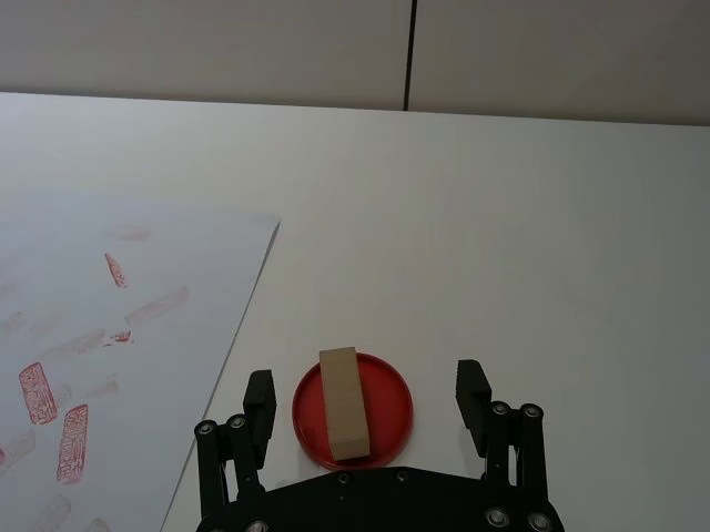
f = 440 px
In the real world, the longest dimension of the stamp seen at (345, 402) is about 0.050 m.
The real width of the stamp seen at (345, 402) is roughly 0.017 m.
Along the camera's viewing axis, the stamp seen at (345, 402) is 0.201 m out.
